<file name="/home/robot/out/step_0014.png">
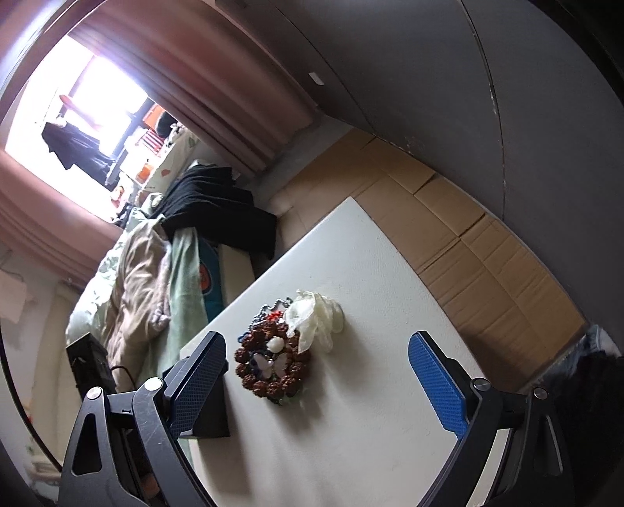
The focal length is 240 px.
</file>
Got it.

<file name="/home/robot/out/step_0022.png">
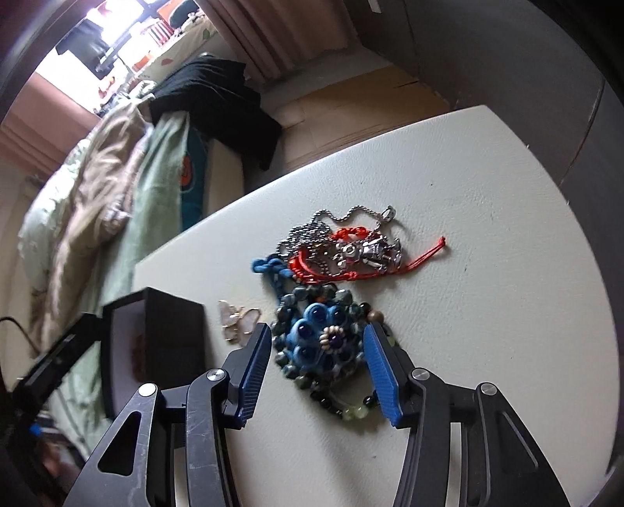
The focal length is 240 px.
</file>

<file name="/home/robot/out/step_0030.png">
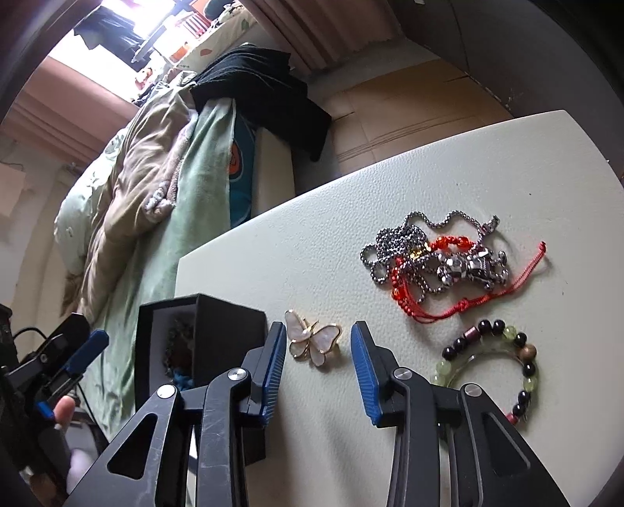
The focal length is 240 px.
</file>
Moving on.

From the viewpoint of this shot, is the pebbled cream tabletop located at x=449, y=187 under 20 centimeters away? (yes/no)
Yes.
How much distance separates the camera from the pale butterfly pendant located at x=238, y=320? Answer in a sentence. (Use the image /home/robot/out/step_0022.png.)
Along the camera's viewing axis, the pale butterfly pendant located at x=238, y=320 is 16.8 centimeters out.
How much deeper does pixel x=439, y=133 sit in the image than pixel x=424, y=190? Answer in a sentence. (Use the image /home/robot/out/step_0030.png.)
Relative to the camera, pixel x=439, y=133 is deeper than pixel x=424, y=190 by 47.8 centimeters.
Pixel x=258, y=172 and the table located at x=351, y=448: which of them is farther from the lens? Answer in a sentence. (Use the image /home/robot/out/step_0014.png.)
Measured from the camera, the farther of pixel x=258, y=172 and the table located at x=351, y=448 is pixel x=258, y=172.
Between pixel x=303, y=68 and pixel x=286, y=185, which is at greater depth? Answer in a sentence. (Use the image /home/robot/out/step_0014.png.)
Between pixel x=303, y=68 and pixel x=286, y=185, the more distant from the lens is pixel x=286, y=185.
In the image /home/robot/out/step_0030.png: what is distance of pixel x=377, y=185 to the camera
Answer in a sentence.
From the look of it, pixel x=377, y=185 is 15.6 centimeters from the camera.
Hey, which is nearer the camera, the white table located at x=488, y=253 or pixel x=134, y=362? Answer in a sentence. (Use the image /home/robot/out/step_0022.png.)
Weighing the white table located at x=488, y=253 against pixel x=134, y=362 for camera distance, the nearer is the white table located at x=488, y=253.
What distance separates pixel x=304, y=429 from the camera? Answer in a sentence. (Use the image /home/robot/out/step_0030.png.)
The range from the camera to pixel x=304, y=429 is 12.8 centimeters.
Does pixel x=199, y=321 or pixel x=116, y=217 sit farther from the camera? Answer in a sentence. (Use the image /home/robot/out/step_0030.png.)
Comparing how far pixel x=199, y=321 and pixel x=116, y=217 are from the camera, the farther is pixel x=116, y=217.
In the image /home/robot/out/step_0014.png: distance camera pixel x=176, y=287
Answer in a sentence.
Along the camera's viewing axis, pixel x=176, y=287 is 58.8 centimeters out.
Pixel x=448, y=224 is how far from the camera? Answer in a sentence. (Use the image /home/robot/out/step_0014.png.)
In camera coordinates, pixel x=448, y=224 has a depth of 65.4 centimeters.
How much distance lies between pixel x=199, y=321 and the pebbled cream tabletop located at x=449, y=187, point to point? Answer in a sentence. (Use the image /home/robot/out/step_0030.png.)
Between pixel x=199, y=321 and the pebbled cream tabletop located at x=449, y=187, the distance is 16.7 centimeters.
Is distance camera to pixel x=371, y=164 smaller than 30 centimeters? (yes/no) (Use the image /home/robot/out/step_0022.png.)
Yes.
